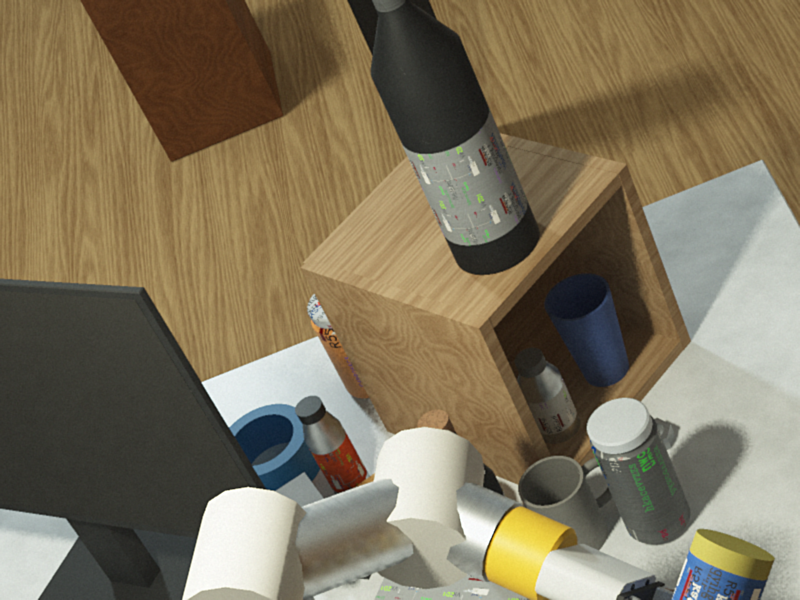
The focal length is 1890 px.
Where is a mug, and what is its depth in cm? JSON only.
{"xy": [566, 497], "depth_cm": 189.1}
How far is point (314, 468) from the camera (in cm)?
208.1
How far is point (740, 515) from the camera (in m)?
1.831
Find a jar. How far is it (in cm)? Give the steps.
Position in the image: (638, 471)
Edges: (607, 483), (669, 458)
Apparent size = sqrt((669 - 607)^2 + (483 - 458)^2) = 67 px
True size ≈ 6.3 cm
Distance from the camera = focal length * true size / apparent size = 1890 * 6.3 / 67 = 177.7 cm
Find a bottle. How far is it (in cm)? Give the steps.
Position in the image: (330, 445)
Edges: (311, 452), (346, 433)
Apparent size = sqrt((346 - 311)^2 + (452 - 433)^2) = 40 px
True size ≈ 4.2 cm
Distance from the camera = focal length * true size / apparent size = 1890 * 4.2 / 40 = 198.4 cm
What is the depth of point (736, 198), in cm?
217.2
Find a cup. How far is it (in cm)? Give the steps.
Position in the image: (589, 327)
Edges: (567, 278), (618, 380)
Apparent size = sqrt((618 - 567)^2 + (380 - 278)^2) = 114 px
True size ≈ 12.1 cm
Distance from the camera = focal length * true size / apparent size = 1890 * 12.1 / 114 = 200.6 cm
